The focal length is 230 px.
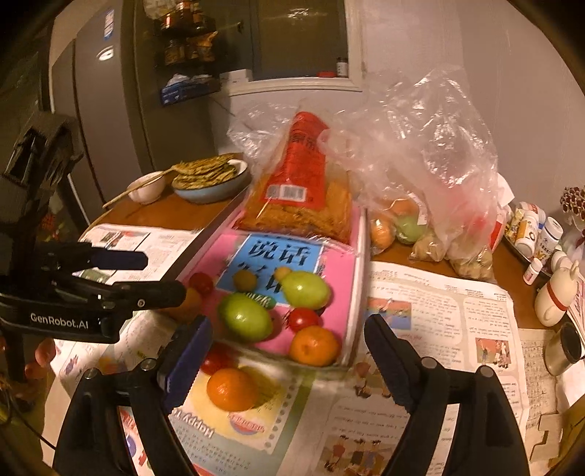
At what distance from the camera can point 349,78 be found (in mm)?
903

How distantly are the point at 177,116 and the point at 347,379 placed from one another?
125.8cm

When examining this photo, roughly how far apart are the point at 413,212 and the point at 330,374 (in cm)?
23.9

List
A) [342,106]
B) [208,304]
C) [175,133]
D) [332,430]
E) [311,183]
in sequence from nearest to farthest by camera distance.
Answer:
[332,430] → [208,304] → [311,183] → [175,133] → [342,106]

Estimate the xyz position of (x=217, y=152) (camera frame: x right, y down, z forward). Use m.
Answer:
(-0.485, -0.689, 1.330)

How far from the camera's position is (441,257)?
0.270m

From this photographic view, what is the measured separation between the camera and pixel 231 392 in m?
0.148

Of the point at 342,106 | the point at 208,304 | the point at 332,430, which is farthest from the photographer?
the point at 342,106

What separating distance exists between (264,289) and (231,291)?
40mm

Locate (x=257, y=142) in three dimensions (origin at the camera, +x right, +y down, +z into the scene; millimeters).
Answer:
(-72, -249, 445)

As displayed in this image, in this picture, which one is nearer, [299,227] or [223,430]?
[223,430]

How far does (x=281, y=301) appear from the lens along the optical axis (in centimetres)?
24.6

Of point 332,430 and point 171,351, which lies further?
point 332,430

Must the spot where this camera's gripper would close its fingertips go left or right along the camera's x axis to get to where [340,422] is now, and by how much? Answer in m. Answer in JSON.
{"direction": "right", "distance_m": 0.043}

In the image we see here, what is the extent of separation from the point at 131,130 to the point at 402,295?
1.054 metres

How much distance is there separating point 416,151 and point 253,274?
0.248 metres

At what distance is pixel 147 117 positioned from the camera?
70.1cm

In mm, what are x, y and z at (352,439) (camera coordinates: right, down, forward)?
(53, 156, 138)

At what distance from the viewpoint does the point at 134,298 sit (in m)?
0.103

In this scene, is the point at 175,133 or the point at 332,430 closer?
the point at 332,430

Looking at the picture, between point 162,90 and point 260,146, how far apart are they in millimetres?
773

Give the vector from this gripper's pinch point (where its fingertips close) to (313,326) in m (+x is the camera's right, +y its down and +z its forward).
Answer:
(0.018, 0.022, 0.052)

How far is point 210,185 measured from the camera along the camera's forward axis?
41.1 cm

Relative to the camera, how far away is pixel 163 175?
48.3 cm

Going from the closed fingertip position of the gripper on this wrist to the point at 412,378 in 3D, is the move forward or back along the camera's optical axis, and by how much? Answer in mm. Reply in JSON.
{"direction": "back", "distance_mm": 66}

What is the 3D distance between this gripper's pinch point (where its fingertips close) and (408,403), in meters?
0.083

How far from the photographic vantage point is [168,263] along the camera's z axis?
12.45 inches
